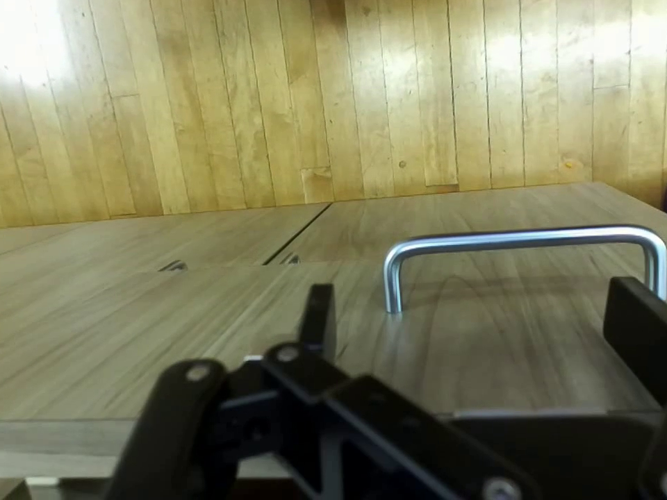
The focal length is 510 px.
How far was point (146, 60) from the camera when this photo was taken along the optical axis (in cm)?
96.0

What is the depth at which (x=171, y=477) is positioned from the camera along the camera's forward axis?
0.266ft

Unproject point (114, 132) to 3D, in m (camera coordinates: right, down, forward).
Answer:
(-0.418, -0.226, 1.009)

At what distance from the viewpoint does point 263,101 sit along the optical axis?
36.79 inches

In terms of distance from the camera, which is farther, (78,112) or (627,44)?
(78,112)

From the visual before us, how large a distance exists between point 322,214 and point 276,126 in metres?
0.236

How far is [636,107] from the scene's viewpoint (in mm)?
806

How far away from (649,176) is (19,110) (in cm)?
117.7

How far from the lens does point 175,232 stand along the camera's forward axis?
2.518 feet

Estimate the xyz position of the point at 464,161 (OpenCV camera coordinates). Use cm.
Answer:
(23.4, -15.8, 88.7)

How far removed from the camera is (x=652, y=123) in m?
0.807

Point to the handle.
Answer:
[524, 237]

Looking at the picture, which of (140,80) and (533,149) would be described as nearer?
(533,149)

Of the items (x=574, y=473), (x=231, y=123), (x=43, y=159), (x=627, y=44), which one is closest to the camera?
(x=574, y=473)

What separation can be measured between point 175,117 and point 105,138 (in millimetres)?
153

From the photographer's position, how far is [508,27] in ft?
2.686

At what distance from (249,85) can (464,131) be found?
39.6 centimetres

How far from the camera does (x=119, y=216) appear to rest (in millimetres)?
1052
